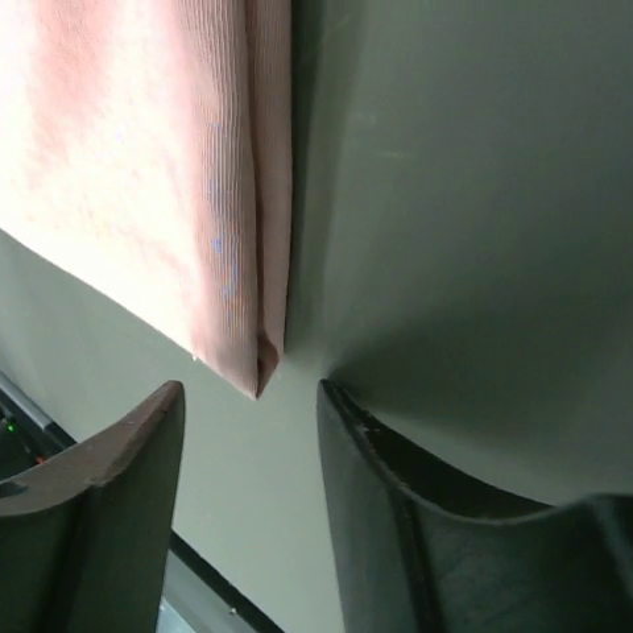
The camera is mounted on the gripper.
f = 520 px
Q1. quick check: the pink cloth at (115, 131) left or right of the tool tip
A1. Left

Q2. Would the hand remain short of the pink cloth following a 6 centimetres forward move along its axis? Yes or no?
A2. No

